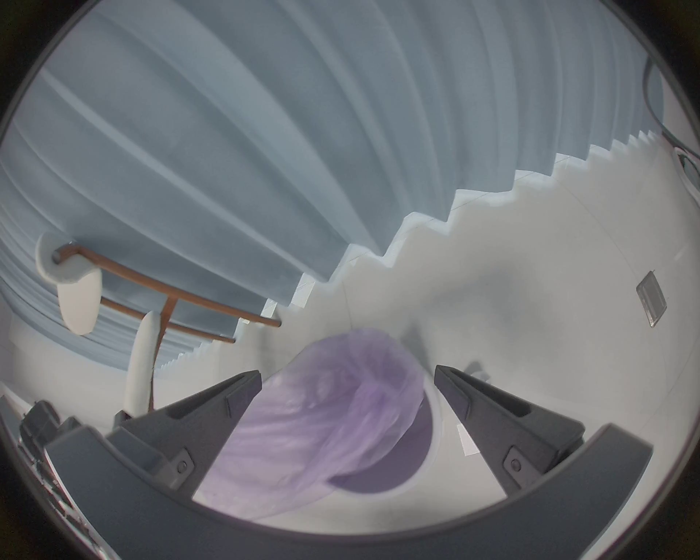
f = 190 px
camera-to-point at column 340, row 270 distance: 0.63 metres.
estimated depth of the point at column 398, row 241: 0.56 metres.
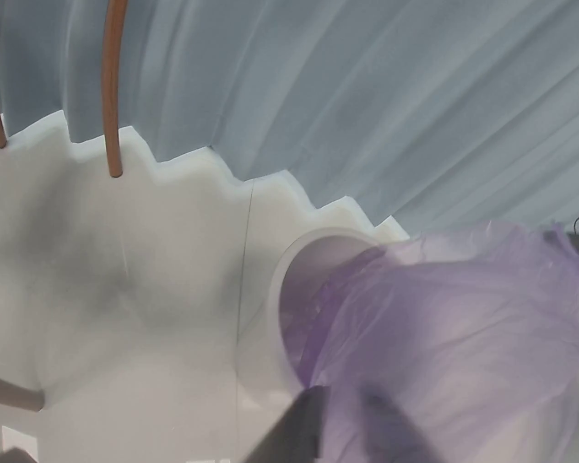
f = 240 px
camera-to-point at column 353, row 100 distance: 0.43 metres.
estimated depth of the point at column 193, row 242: 0.45 metres.
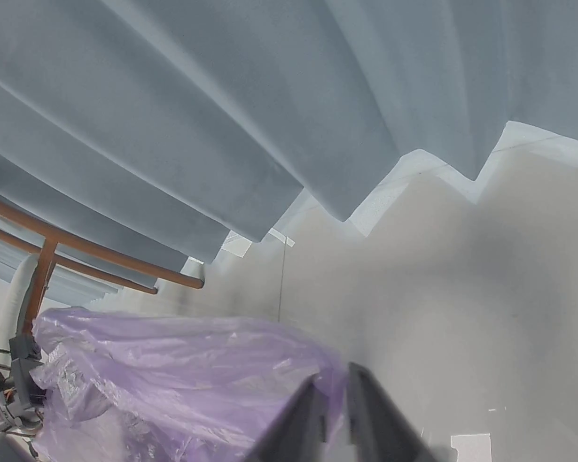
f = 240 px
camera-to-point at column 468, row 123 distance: 0.21 metres.
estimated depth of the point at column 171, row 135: 0.33 metres.
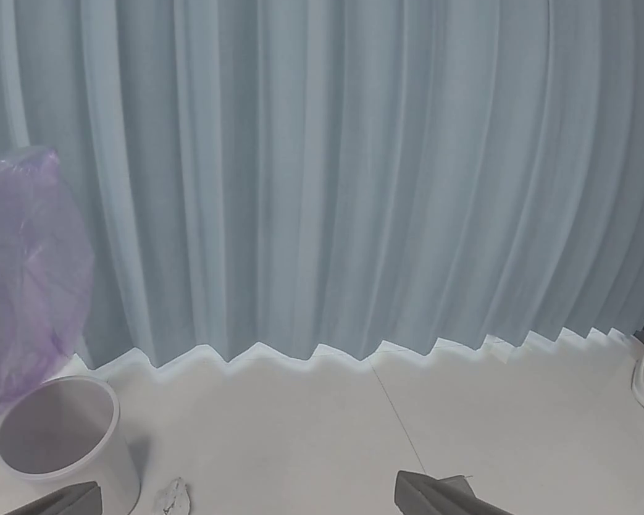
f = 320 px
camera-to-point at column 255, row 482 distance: 0.53 metres.
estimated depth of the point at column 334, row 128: 0.66 metres.
